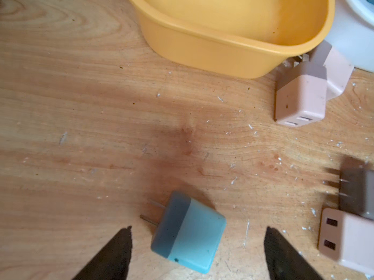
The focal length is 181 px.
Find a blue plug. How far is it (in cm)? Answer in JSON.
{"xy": [188, 235], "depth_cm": 12.5}
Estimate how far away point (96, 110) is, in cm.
15.9
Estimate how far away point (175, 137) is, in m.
0.166
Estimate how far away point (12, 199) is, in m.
0.137
